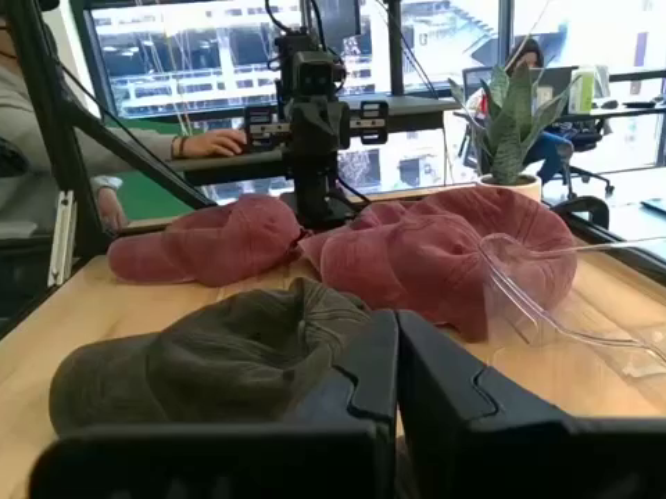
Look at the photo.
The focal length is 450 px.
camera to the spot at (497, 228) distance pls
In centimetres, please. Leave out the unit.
47.3
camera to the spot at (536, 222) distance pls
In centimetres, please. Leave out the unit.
45.5
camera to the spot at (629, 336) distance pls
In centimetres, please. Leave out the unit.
37.9
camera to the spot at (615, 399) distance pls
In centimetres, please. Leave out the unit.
31.4
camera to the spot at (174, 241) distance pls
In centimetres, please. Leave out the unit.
58.8
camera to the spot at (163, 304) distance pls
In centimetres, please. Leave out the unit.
51.0
